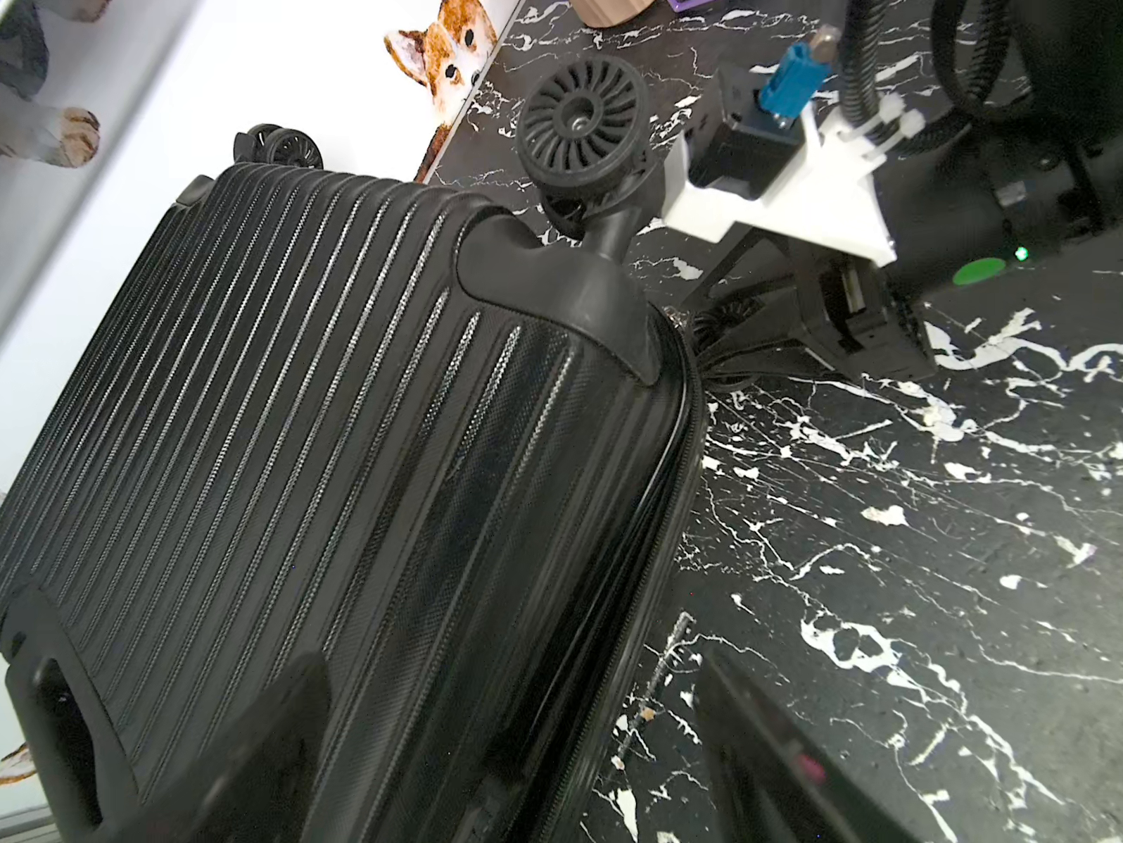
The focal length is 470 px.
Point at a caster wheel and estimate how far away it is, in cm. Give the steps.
Location: (582, 127)
Edge pixels: (582, 60), (582, 199)
Apparent size = 199 − 60 = 139 px
Physical size ≈ 4.8 cm
Depth = focal length × physical size / apparent size = 470 × 4.8 / 139 = 16.2 cm
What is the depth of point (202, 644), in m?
0.20
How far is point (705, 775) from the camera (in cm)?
27.0
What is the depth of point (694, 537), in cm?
31.2
